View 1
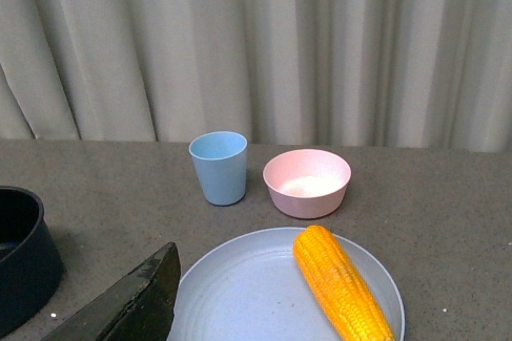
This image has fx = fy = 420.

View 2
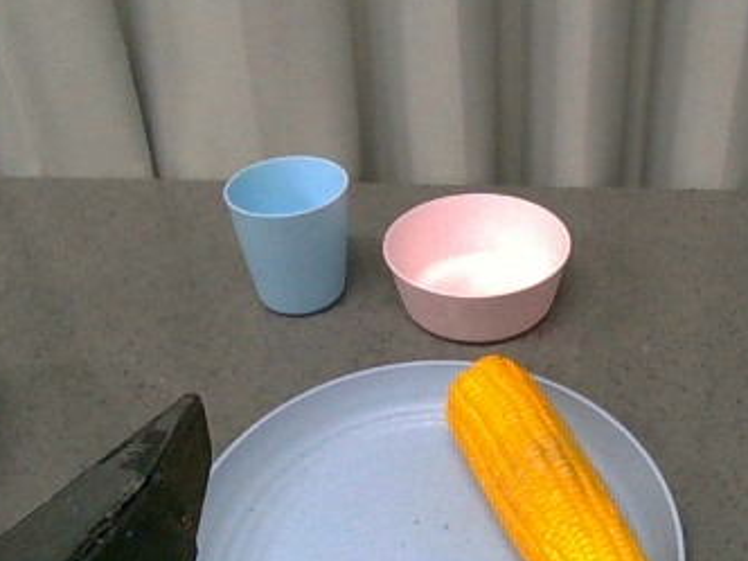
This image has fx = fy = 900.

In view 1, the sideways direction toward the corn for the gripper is right.
